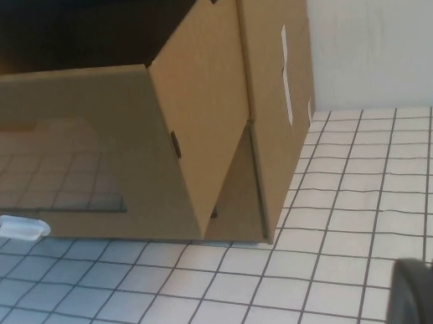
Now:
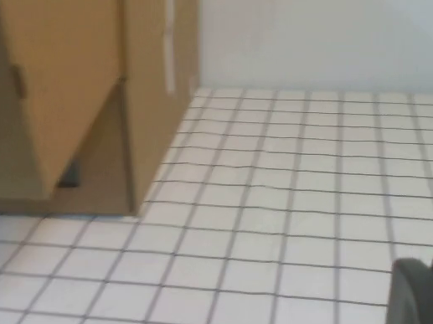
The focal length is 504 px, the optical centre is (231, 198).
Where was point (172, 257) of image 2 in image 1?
[310, 283]
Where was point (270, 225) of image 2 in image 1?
[405, 251]
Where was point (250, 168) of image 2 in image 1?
[378, 192]
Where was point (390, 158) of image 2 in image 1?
out of view
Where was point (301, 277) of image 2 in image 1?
out of view
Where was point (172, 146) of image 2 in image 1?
[296, 173]
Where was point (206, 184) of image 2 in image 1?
[334, 210]
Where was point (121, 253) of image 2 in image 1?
[260, 278]
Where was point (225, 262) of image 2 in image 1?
[364, 289]
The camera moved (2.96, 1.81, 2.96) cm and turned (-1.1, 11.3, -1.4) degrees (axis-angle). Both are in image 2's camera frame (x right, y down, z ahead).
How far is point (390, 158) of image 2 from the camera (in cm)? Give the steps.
Same point in image 1: out of view, so can't triangulate
Estimated depth ≈ 57.9 cm
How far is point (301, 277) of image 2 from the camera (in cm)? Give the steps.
Same point in image 1: out of view, so can't triangulate
Estimated depth ≈ 41.9 cm
